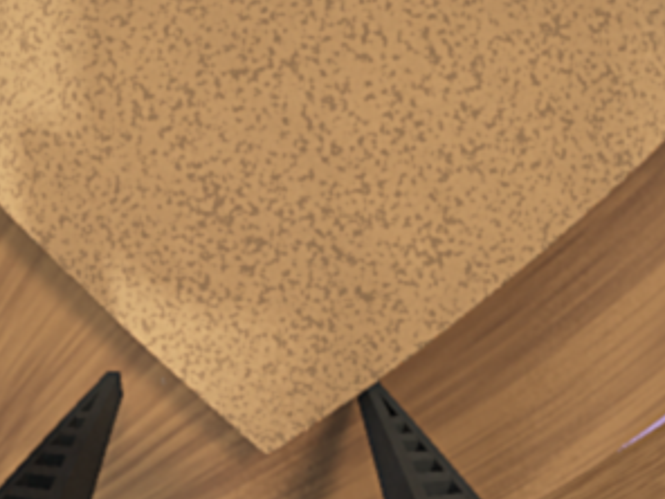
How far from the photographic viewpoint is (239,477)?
155 millimetres

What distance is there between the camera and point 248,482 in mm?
155

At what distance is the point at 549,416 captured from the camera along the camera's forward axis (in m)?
0.141

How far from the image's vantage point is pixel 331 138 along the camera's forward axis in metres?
0.097

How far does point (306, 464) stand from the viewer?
5.95 inches

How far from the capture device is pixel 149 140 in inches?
3.87

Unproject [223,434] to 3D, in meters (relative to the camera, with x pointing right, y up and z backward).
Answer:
(-0.036, -0.063, -0.149)

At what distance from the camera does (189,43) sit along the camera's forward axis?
0.092 metres

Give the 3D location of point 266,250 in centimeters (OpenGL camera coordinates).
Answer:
(-1.5, 0.0, -10.5)

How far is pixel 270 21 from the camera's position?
0.296 feet
